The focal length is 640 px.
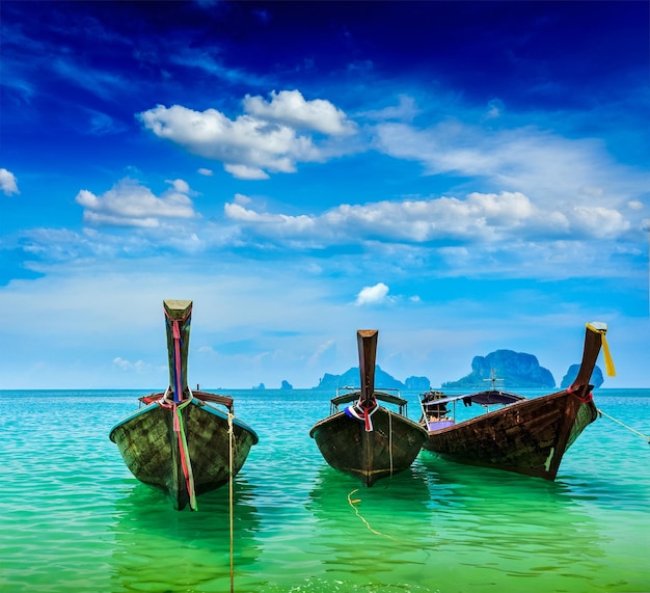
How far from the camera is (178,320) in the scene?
12.5 m

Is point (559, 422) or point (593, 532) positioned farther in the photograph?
point (559, 422)

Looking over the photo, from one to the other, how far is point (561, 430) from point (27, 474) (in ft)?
56.7

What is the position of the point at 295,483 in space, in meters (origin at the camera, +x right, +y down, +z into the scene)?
(-0.91, 5.76, 19.75)

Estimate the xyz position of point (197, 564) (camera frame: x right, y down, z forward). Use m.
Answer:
(-2.17, 4.57, 10.93)

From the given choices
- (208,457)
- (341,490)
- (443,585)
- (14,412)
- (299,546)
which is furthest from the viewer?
(14,412)

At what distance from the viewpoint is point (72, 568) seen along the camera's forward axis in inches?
434

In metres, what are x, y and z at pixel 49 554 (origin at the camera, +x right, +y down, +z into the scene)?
(-5.10, 4.77, 11.88)

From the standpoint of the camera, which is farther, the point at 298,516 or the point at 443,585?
the point at 298,516

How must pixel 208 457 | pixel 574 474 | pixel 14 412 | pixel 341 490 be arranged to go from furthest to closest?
pixel 14 412 > pixel 574 474 > pixel 341 490 > pixel 208 457

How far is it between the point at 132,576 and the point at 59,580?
1.18 m

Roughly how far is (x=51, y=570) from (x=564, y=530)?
1002 cm

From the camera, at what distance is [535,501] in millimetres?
16516

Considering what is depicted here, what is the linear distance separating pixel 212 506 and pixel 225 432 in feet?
5.91

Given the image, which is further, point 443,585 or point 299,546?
point 299,546

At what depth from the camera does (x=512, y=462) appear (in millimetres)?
19547

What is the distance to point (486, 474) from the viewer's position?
2034 centimetres

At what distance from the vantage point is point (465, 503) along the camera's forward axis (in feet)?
53.6

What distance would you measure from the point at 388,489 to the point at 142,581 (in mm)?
8972

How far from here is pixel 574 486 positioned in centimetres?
1916

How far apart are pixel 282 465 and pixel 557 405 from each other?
1057 cm

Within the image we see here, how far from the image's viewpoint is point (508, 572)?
10.5m

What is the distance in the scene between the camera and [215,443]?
14.8 metres
